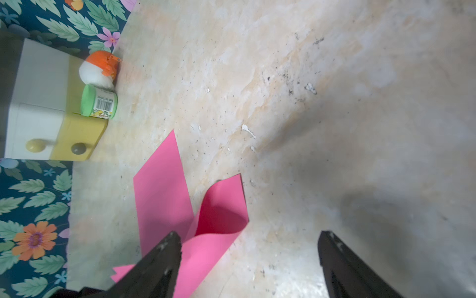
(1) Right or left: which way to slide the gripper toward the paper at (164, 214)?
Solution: For alignment with the paper at (164, 214), the direction of travel is left.
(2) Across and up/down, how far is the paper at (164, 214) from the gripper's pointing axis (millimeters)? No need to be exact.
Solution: To line the gripper up with the paper at (164, 214) in its own frame, it should move 115 millimetres left and 97 millimetres down.
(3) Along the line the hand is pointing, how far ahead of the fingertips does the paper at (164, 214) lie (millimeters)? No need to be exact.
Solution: Measured along the approach axis, the fingertips are short of the paper at (164, 214) by 104 millimetres.
